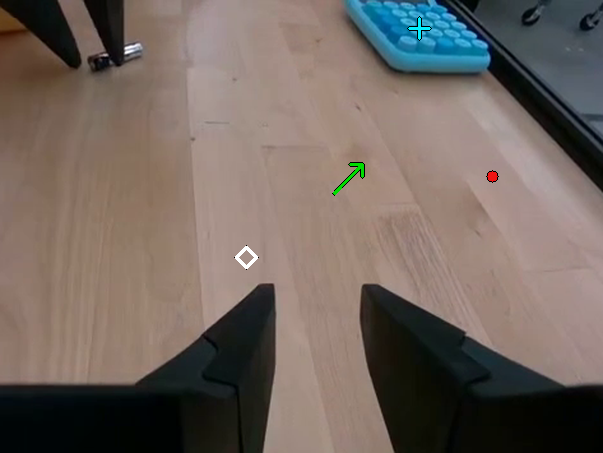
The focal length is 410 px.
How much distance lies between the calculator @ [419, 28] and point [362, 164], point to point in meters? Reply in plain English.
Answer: Going straight from the calculator @ [419, 28] to point [362, 164] covers 0.187 m.
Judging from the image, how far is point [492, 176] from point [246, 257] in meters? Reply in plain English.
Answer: Measured point to point, point [492, 176] and point [246, 257] are 0.195 m apart.
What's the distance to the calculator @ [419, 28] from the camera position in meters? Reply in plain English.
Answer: The calculator @ [419, 28] appears at a camera distance of 0.389 m.
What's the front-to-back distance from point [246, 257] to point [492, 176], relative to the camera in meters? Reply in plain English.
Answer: The camera's distance to point [492, 176] is greater than its distance to point [246, 257] by 0.090 m.
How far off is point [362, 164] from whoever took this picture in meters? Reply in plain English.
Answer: Point [362, 164] has a depth from the camera of 0.285 m.
